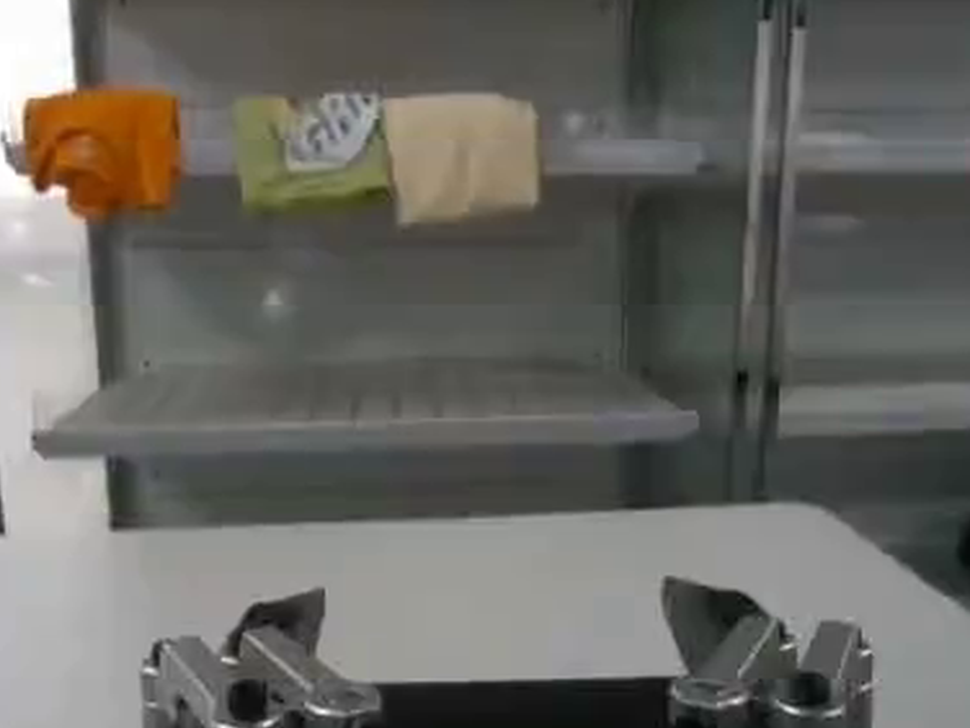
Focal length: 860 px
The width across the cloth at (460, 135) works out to 0.190 m.
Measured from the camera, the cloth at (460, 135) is 1.092 m away.
